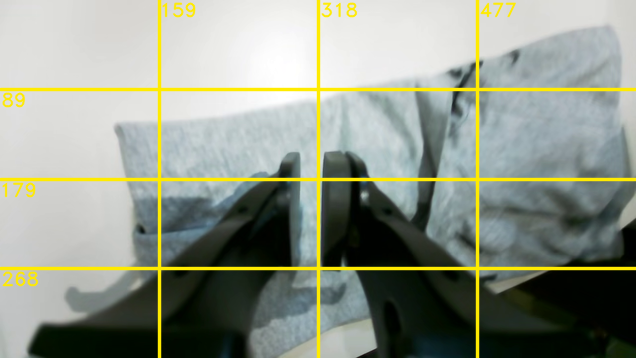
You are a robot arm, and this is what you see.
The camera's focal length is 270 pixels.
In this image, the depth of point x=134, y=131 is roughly eighteen centimetres.
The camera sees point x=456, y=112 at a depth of twenty-one centimetres.
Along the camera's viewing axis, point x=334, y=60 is nineteen centimetres out.
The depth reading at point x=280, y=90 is nineteen centimetres.
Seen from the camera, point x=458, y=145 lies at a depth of twenty-one centimetres.
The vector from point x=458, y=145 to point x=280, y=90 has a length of fourteen centimetres.
